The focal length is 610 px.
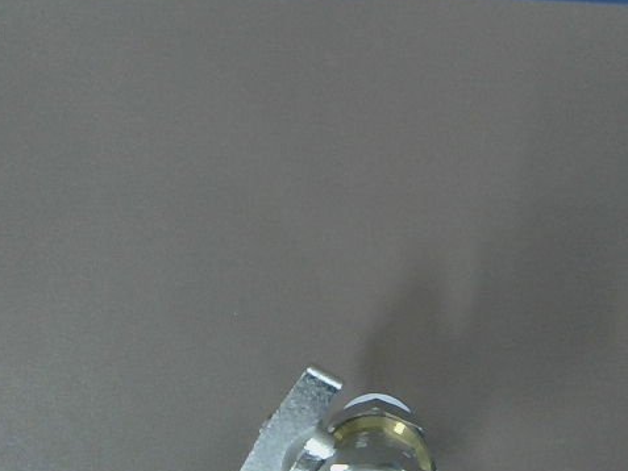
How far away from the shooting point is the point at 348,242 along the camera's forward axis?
0.24 meters

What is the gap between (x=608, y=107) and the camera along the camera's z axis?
0.23m

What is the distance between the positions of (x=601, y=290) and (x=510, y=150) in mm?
64

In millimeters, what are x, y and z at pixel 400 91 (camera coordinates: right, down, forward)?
(34, -56, 235)

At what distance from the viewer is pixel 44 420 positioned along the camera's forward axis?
258 millimetres

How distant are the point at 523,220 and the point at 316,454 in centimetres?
11.6

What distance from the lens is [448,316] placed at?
23.8cm

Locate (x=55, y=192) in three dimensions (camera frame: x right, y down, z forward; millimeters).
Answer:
(-104, -17, 253)

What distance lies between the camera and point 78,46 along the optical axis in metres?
0.25

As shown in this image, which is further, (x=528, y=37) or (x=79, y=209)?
(x=79, y=209)

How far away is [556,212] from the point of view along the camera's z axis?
9.08 inches

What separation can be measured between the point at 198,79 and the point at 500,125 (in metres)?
0.12

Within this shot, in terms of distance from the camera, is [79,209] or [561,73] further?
[79,209]

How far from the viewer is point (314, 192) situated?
9.49 inches

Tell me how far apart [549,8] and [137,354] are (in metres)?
0.21

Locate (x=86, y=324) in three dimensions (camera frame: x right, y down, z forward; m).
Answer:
(-0.092, 0.036, 0.254)

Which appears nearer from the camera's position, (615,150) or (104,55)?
(615,150)

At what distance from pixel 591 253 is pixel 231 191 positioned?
142mm

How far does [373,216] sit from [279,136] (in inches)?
1.91

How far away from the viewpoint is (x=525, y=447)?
237 millimetres

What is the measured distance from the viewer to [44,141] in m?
0.25
